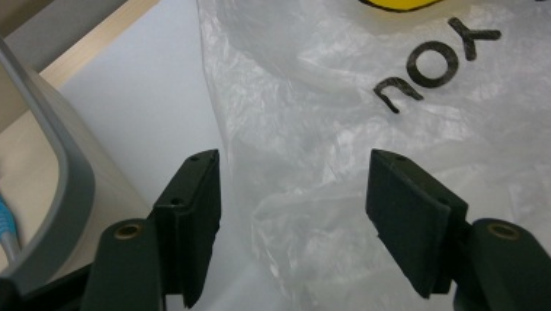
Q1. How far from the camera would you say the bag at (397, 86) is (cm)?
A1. 20.2 cm.

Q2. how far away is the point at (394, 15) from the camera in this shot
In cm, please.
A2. 23.0 cm.

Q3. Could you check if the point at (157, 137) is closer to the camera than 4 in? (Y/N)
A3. N.

